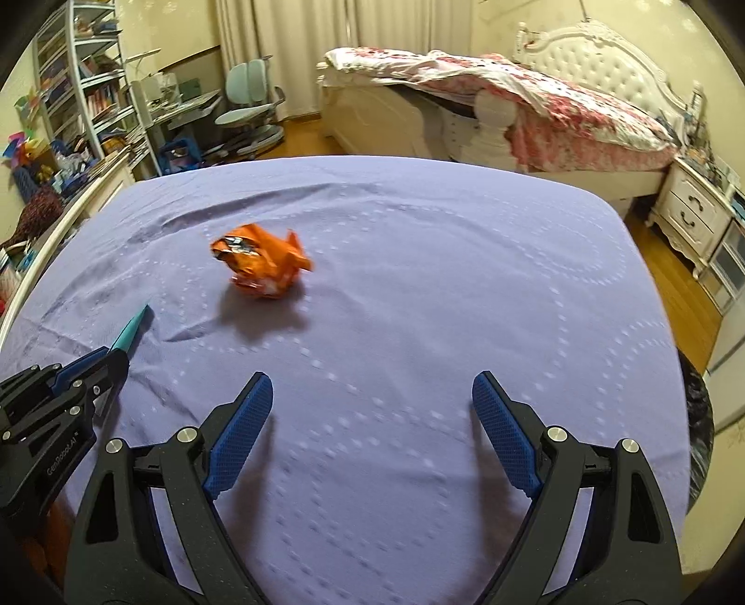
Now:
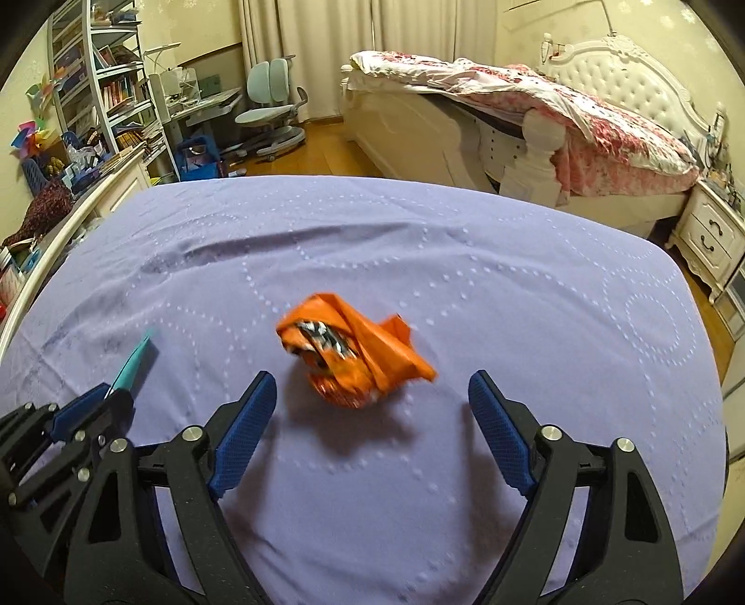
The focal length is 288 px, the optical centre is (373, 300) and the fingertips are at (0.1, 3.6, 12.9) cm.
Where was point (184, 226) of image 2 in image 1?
[163, 208]
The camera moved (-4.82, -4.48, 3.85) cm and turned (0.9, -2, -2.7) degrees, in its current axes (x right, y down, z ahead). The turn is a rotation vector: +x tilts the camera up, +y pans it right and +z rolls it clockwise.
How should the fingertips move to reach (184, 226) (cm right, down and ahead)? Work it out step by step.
Same point in image 1: (163, 208)
Lens distortion: too large to triangulate
Depth by eye ≈ 23.4 cm
Right of the camera ≈ -18.8 cm
Down from the camera ≈ -7.3 cm
From the fingertips = (right, down, depth) - fingertips = (-18.8, -7.3, 23.4) - (0.1, 3.6, 12.9) = (-18.9, -10.9, 10.5) cm
Would the fingertips close on that exact spot? no
